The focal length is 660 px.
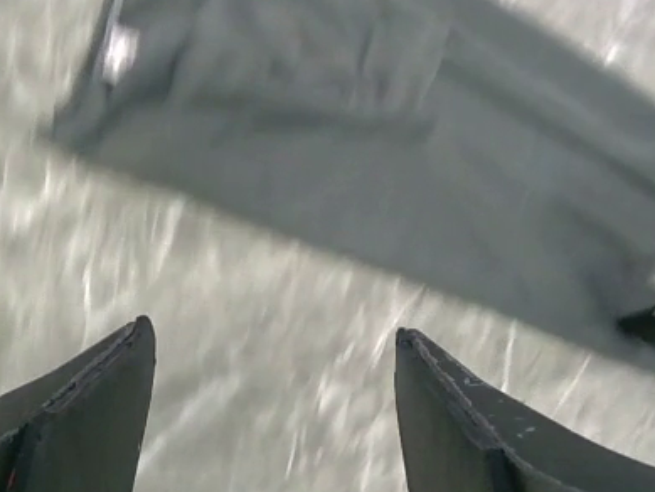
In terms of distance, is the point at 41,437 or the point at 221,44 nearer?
the point at 41,437

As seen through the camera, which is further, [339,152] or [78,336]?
[339,152]

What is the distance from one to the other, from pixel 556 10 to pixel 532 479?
0.543m

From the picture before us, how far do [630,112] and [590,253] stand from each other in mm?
138

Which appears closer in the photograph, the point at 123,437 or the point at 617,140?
the point at 123,437

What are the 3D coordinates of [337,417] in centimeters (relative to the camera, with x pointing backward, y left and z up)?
(-40.3, -0.6, -10.5)

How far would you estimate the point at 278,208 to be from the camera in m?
0.398

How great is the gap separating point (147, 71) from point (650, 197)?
435 mm

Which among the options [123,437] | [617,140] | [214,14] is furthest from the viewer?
[617,140]

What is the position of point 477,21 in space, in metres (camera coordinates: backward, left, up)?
(-0.497, -0.111, 0.167)

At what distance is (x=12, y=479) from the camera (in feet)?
0.252

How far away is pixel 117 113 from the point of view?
1.169ft

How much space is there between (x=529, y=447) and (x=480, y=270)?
39.5 centimetres

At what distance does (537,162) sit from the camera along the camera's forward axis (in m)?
0.511

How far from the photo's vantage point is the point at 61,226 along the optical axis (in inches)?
13.24

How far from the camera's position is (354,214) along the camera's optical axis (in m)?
0.423

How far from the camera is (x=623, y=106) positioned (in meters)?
0.570

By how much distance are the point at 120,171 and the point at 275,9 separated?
146 mm

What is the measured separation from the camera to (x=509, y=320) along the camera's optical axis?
479mm

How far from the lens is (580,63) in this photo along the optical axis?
0.548 metres

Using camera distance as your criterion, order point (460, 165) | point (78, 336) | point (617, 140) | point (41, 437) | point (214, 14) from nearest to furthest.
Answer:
point (41, 437)
point (78, 336)
point (214, 14)
point (460, 165)
point (617, 140)

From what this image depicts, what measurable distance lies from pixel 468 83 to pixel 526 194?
0.093 meters

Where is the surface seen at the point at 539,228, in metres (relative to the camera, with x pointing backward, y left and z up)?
(-0.504, -0.159, 0.013)
